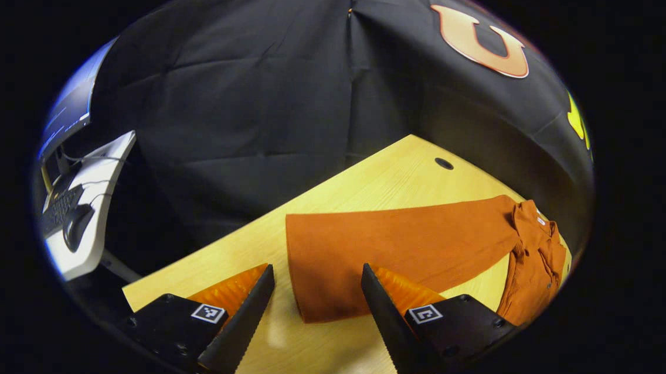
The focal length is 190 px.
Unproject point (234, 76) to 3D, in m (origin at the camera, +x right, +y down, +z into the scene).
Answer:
(-0.269, -0.359, 0.384)

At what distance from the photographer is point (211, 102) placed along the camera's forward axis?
0.405 m

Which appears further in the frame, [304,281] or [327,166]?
[327,166]

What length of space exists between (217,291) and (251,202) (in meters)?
0.617

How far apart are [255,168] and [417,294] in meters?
0.602

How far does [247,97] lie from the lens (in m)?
0.440

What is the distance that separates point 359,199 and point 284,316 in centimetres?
19.3

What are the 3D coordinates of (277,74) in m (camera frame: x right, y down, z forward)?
(-0.153, -0.370, 0.427)

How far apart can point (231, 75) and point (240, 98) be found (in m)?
0.088

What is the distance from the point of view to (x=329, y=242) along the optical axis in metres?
0.197

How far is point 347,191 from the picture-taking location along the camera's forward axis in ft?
0.900

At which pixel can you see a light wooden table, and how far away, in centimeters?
(395, 172), 33.6 centimeters

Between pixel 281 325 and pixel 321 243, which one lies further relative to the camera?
pixel 321 243

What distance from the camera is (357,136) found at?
2.067 feet

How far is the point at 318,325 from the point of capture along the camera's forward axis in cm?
11.7

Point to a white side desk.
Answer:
[99,214]

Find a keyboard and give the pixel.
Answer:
(59, 208)

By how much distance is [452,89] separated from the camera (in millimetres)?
370

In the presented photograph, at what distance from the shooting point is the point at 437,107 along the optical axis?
44.9 centimetres

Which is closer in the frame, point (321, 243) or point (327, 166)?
point (321, 243)
